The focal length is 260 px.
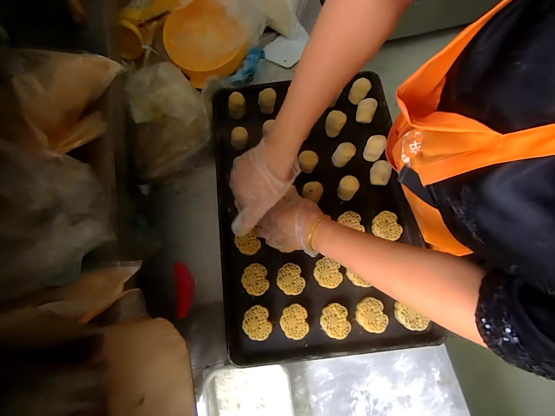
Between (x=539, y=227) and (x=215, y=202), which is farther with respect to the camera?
(x=215, y=202)

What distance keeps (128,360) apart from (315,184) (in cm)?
40.5

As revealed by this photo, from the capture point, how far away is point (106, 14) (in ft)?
1.930

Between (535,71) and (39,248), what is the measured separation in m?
0.477

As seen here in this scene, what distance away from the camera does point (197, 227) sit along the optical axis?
62.0 centimetres

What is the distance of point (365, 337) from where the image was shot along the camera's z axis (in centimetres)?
47.9

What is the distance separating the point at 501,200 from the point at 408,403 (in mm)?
487

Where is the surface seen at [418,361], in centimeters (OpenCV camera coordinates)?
(28.6, 31.1, 52.5)

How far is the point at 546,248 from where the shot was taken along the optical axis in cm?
19.1

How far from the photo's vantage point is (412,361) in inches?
20.72

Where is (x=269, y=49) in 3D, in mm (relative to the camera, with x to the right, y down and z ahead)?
(-21, -450, 732)

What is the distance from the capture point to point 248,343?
483mm

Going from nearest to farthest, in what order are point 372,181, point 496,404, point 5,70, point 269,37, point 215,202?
1. point 5,70
2. point 372,181
3. point 215,202
4. point 269,37
5. point 496,404

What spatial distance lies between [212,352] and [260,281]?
189 mm

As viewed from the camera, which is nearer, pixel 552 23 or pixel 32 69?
pixel 552 23

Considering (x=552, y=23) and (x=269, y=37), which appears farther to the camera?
(x=269, y=37)

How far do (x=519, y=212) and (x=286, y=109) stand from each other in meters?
0.266

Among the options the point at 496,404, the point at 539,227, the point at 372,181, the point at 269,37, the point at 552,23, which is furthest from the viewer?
the point at 496,404

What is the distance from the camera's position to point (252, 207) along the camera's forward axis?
1.296 feet

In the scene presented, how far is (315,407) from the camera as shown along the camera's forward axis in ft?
1.664

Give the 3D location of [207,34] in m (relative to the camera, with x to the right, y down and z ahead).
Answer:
(-0.168, -0.419, 0.622)

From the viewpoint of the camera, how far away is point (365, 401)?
19.92 inches

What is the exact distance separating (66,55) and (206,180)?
0.332 m
